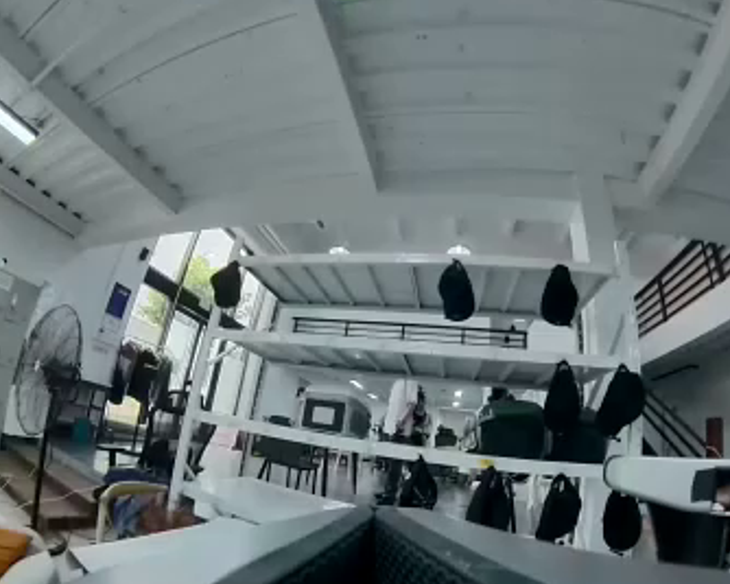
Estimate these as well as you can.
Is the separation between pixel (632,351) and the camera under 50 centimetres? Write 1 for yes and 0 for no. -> 0
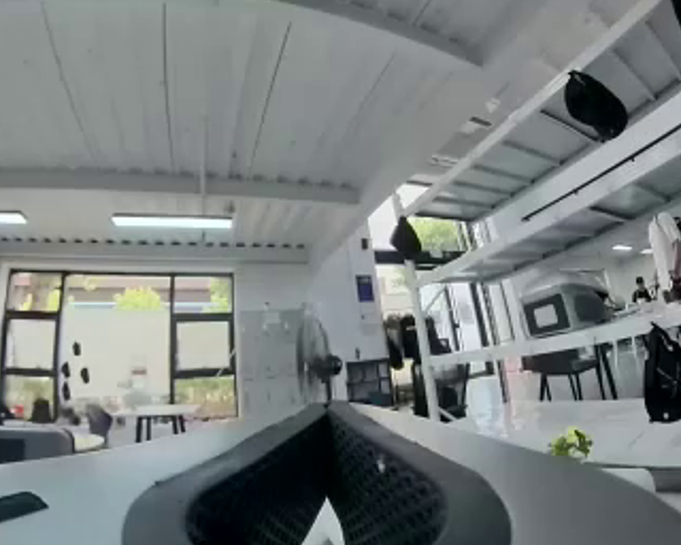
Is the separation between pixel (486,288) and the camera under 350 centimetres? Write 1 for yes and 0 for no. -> 1
